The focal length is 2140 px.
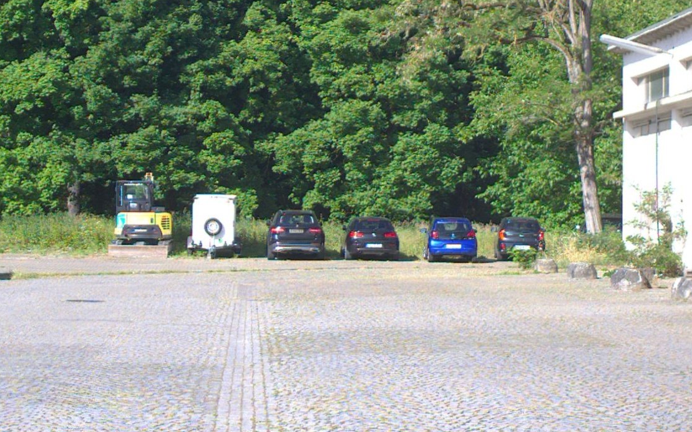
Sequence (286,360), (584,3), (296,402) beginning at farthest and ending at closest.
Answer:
(584,3)
(286,360)
(296,402)

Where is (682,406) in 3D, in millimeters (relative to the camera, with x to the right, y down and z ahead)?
(2624, 1480, 16786)

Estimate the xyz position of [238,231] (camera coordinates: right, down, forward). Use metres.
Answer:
(-3.58, 0.52, 70.80)

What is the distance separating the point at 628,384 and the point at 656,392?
79cm

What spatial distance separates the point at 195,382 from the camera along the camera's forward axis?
792 inches

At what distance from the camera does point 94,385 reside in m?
19.4

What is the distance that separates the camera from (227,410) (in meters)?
17.6

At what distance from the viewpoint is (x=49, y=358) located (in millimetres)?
22819

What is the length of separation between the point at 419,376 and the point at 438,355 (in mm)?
2977

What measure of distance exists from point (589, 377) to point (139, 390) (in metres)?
4.13

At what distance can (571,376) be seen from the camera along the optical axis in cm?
1989

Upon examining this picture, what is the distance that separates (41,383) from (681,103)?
3037cm

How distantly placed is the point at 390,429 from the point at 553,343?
29.4ft

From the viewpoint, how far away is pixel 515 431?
15296 millimetres

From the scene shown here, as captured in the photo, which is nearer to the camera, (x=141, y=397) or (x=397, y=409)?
(x=397, y=409)

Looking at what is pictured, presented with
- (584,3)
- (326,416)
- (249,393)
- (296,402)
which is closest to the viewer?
(326,416)

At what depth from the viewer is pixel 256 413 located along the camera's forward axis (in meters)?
17.4

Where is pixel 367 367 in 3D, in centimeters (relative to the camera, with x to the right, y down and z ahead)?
(22, 154, 2189)

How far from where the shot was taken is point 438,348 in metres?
24.4

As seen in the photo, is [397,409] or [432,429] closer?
[432,429]

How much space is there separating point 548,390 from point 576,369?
7.00 feet

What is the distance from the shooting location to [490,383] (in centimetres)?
1940

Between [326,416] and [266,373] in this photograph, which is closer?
[326,416]
